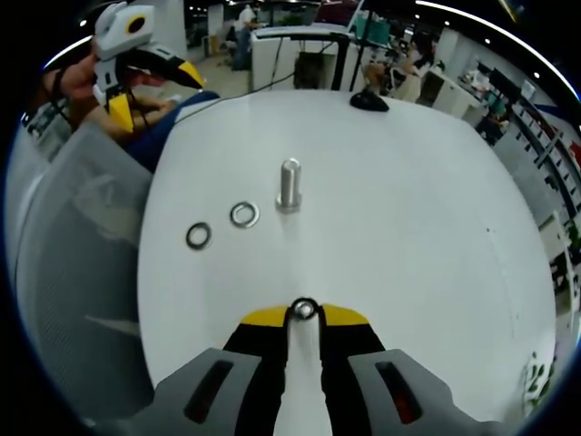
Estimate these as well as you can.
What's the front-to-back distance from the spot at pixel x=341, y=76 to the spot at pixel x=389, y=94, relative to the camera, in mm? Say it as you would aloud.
Nine hundred twenty-four millimetres.

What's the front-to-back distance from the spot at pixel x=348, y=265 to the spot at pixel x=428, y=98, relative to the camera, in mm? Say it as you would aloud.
One thousand eight hundred twenty-two millimetres.

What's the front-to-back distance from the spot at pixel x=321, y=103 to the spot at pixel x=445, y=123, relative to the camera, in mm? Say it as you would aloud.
Seventy-three millimetres.

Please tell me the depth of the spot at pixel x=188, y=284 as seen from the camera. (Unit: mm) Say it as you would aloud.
One hundred seventy-eight millimetres.

